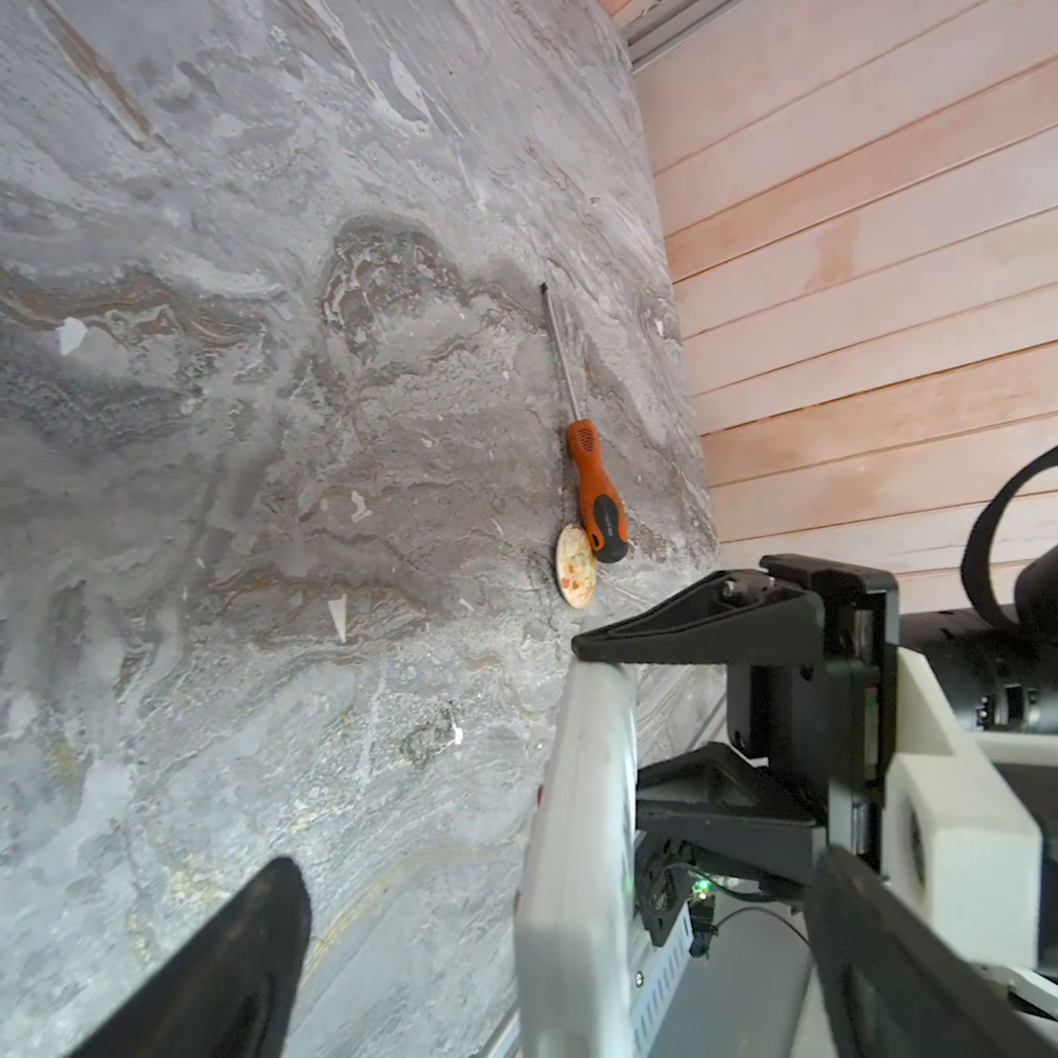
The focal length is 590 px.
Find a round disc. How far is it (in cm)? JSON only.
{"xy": [575, 578], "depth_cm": 42.1}
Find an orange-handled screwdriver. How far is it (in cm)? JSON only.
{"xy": [592, 486], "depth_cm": 43.8}
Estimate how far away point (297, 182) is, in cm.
27.5
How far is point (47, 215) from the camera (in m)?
0.192
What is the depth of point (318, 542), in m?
0.260
